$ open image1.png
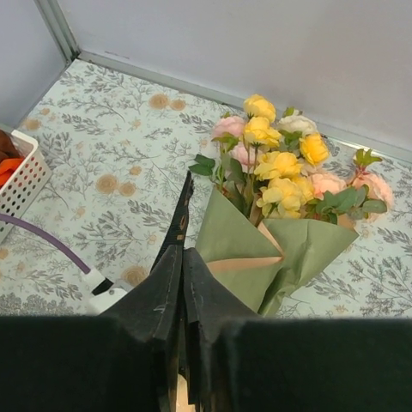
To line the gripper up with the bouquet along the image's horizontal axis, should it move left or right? right
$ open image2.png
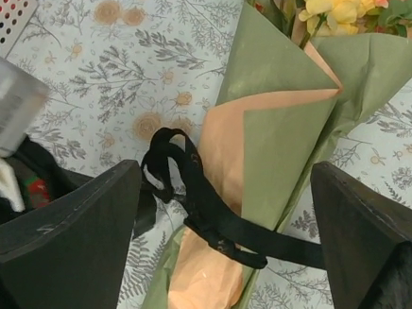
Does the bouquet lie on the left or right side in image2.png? right
